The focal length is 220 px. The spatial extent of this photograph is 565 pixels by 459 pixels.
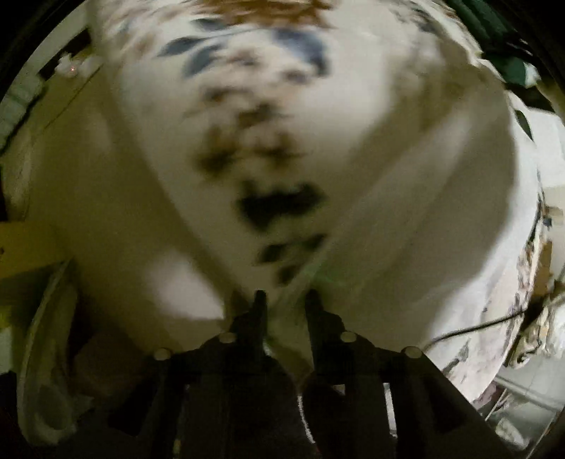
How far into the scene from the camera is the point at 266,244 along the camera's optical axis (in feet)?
0.444

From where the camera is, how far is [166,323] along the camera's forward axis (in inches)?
4.73

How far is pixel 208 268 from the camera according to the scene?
126 millimetres

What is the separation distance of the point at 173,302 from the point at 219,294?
0.104ft

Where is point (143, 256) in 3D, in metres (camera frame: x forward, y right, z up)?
(0.113, -0.090, -0.010)

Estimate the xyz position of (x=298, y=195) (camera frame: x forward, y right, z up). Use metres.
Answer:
(0.138, 0.008, 0.029)

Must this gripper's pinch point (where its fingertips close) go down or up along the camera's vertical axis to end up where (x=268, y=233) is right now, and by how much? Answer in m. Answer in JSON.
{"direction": "up", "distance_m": 0.039}

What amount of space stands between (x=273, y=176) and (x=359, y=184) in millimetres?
63

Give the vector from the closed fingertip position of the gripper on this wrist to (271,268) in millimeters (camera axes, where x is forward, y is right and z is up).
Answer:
(7, -10, 17)

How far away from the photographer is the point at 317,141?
13.6 cm

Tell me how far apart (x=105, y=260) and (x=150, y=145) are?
0.266 feet

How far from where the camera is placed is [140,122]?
10.3cm

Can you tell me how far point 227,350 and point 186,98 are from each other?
15.0 centimetres

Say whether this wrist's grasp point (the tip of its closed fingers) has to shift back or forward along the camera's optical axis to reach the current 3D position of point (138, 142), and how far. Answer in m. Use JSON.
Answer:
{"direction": "back", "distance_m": 0.025}

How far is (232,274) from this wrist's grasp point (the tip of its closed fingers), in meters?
0.036

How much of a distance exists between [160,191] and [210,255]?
5.2 centimetres

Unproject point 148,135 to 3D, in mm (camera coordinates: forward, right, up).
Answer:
(106, -90, 68)

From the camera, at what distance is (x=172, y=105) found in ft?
0.355

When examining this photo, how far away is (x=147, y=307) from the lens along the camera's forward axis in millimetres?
116

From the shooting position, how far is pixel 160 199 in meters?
0.114

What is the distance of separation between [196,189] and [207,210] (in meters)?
0.015

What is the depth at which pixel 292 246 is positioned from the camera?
5.50 inches
